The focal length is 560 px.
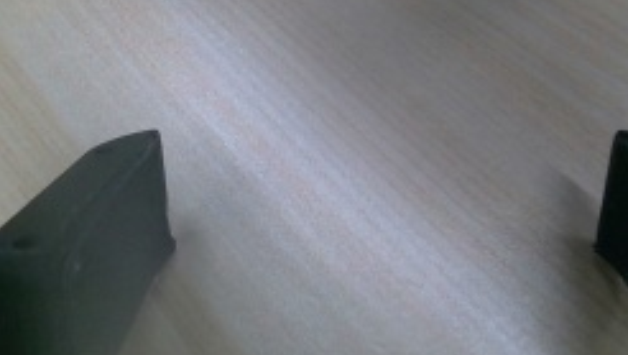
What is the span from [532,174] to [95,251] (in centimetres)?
8.0

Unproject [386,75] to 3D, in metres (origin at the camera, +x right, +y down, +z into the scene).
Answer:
(0.016, -0.022, 0.118)

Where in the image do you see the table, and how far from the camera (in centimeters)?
(305,80), 11.8 centimeters

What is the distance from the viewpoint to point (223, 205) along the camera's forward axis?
10.7 centimetres

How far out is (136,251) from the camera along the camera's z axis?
0.081 metres

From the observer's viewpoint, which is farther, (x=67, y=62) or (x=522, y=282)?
(x=67, y=62)

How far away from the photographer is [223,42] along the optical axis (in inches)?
4.85

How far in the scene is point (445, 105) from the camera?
4.50 inches

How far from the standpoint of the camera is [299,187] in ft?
0.355

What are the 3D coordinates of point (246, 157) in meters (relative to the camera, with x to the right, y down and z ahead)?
(-0.013, -0.004, 0.111)

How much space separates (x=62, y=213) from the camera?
68 mm

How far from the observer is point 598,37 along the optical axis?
120 mm

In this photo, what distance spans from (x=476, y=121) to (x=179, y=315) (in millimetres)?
68

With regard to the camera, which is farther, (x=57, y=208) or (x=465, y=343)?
(x=465, y=343)

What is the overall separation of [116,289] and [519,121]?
0.269ft

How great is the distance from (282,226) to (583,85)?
0.230 feet

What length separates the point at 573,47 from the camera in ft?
0.391

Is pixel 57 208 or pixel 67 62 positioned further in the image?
pixel 67 62
